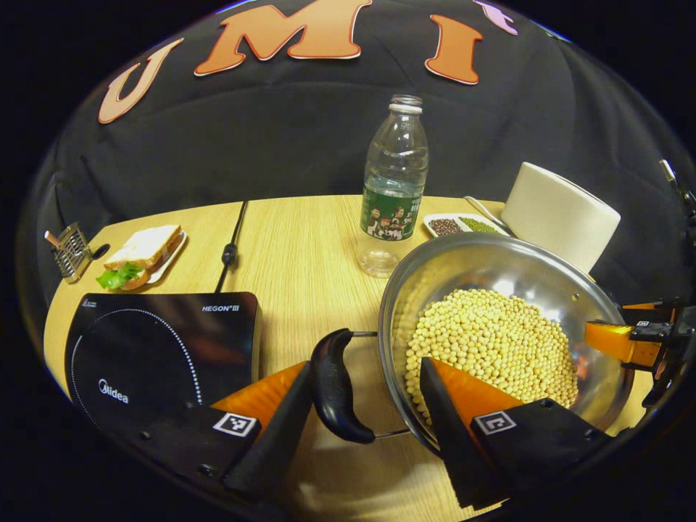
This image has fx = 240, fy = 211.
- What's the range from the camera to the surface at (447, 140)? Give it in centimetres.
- About 44.1 cm.
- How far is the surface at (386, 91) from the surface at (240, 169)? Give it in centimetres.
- About 37.9 cm.
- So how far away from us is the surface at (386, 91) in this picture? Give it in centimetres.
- About 36.0 cm.
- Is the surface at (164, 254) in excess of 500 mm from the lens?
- No.
